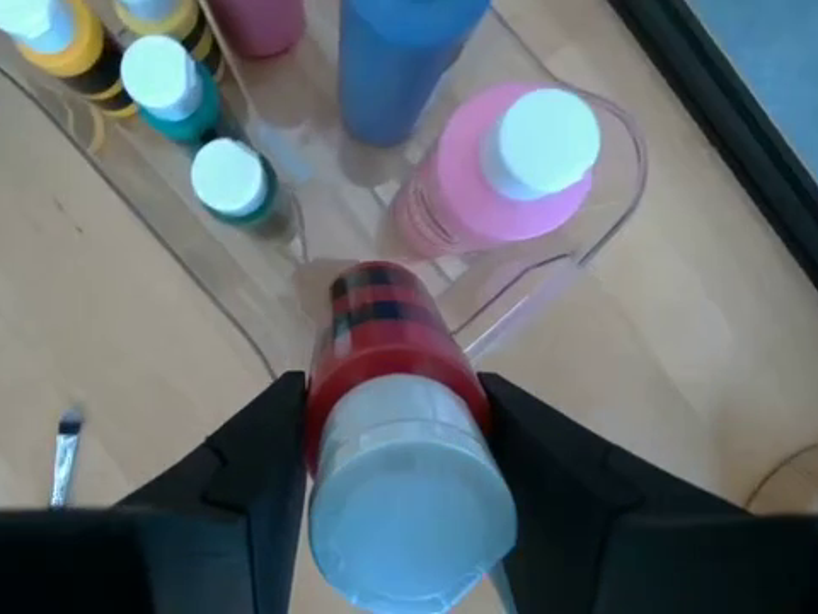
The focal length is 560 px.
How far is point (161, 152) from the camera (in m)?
0.308
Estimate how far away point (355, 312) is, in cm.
11.5
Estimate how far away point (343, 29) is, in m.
0.197
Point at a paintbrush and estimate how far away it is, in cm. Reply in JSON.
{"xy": [70, 420], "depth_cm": 31.2}
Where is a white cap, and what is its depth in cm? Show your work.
Location: (541, 145)
Edge pixels: (507, 113), (574, 181)
Size in the image = √((574 − 507)² + (181 − 113)²) = 95 px
Physical size ≈ 2.6 cm
Distance from the camera = focal length × physical size ÷ size in the image = 560 × 2.6 ÷ 95 = 15.3 cm
